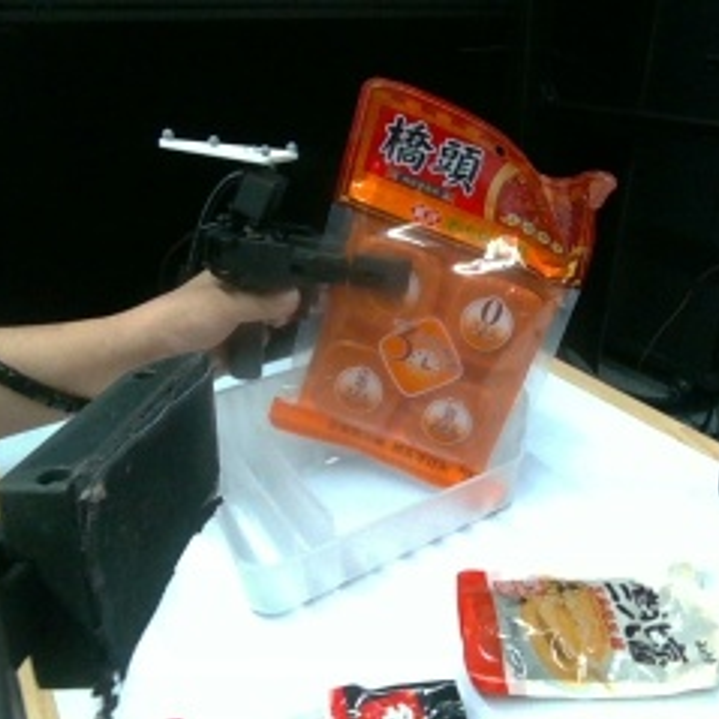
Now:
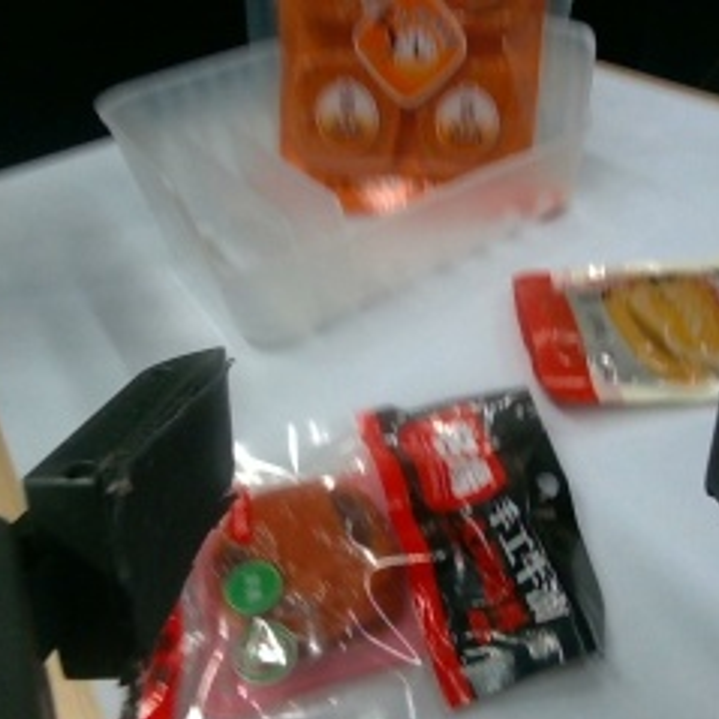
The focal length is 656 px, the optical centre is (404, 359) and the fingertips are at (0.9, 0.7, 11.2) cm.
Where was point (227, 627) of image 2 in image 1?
out of view
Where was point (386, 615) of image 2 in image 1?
out of view
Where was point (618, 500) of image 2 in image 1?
out of view
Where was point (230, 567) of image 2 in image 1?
out of view
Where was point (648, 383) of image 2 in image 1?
[546, 681]
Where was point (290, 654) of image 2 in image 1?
out of view
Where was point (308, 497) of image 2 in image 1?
out of view
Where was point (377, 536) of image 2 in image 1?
out of view
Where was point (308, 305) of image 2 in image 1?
[302, 587]
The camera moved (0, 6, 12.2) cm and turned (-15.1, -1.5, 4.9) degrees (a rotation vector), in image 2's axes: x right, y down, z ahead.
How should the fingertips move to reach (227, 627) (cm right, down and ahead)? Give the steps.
Same point in image 1: out of view, so can't triangulate
Depth ~ 19.4 cm
Right of the camera = (x - centre x) * depth / focal length = (227 - 404) * 19.4 / 656 = -5.2 cm
Down from the camera = (y - centre y) * depth / focal length = (627 - 359) * 19.4 / 656 = 7.9 cm
From the fingertips = (right, down, depth) - fingertips = (-5.2, 7.9, 19.4) - (0.9, 0.7, 11.2) = (-6.1, 7.2, 8.2) cm
Between the fingers? no
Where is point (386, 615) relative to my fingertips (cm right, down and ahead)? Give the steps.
Same point in image 1: out of view, so can't triangulate
Depth ~ 19.9 cm
Right of the camera = (x - centre x) * depth / focal length = (386 - 404) * 19.9 / 656 = -0.5 cm
Down from the camera = (y - centre y) * depth / focal length = (615 - 359) * 19.9 / 656 = 7.8 cm
From the fingertips = (right, down, depth) - fingertips = (-0.5, 7.8, 19.9) - (0.9, 0.7, 11.2) = (-1.4, 7.1, 8.7) cm
Between the fingers? no
